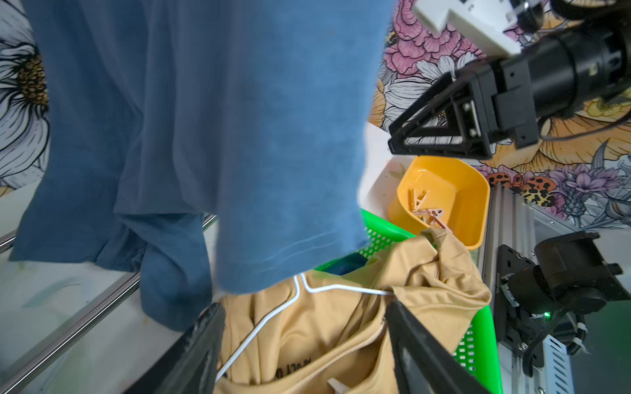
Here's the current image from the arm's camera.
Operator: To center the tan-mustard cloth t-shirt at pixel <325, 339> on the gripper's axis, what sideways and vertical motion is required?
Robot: right by 1.7 centimetres; down by 13.7 centimetres
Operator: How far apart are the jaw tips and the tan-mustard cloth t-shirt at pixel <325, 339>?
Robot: about 15.5 centimetres
